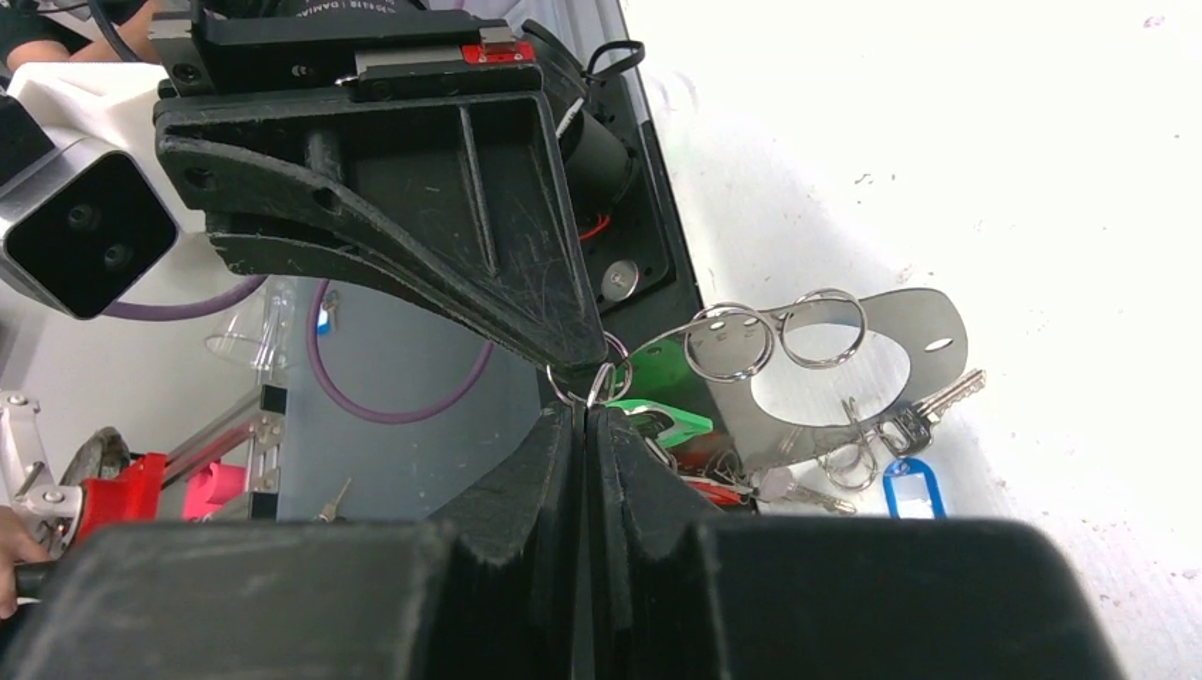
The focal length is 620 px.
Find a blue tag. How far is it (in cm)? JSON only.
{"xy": [912, 488], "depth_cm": 27.1}
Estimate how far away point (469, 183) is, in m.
0.172
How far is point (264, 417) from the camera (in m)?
0.677
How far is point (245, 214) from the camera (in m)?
0.175
